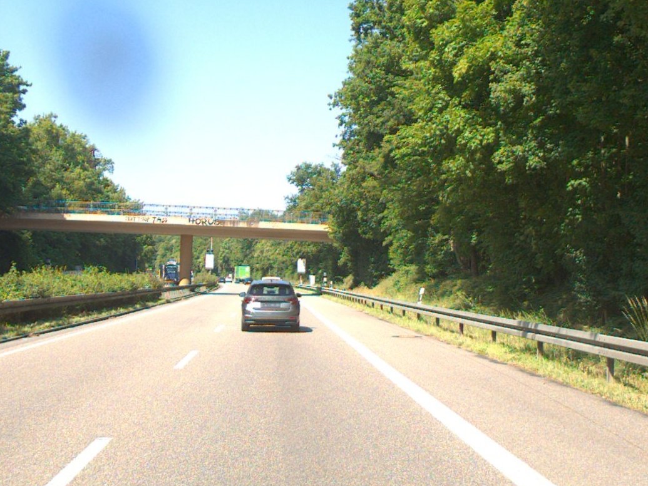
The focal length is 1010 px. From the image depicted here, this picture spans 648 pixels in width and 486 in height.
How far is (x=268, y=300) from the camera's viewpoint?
27896 mm

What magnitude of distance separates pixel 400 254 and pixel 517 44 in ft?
149

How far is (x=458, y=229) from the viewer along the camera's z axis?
47.2 meters

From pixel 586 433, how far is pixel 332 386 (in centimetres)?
498

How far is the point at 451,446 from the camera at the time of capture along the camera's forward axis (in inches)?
374

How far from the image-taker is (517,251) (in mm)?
34496

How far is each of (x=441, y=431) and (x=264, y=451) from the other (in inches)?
91.2

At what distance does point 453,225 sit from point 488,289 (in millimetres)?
8741

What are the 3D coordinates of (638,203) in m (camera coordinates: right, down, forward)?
(7.12, -0.85, 23.12)

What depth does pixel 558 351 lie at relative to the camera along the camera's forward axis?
20982mm

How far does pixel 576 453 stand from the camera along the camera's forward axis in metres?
9.19

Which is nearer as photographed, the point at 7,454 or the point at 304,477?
the point at 304,477

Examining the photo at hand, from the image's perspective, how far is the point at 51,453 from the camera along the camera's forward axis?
8.73 metres

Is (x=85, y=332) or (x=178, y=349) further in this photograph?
(x=85, y=332)

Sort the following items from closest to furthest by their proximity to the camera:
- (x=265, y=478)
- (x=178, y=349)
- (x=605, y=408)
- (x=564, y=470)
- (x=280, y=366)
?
(x=265, y=478) → (x=564, y=470) → (x=605, y=408) → (x=280, y=366) → (x=178, y=349)

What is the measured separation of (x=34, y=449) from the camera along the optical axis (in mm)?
8827

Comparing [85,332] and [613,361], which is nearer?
[613,361]

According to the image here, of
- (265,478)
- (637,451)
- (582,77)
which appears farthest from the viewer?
(582,77)

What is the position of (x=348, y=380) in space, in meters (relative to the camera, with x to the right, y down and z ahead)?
(0.38, 2.03, 15.63)

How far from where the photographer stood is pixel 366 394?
45.4ft

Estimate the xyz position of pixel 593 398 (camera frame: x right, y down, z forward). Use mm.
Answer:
(3603, 1984, 13551)

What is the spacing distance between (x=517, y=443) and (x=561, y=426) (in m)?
1.36

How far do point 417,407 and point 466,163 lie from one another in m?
14.0
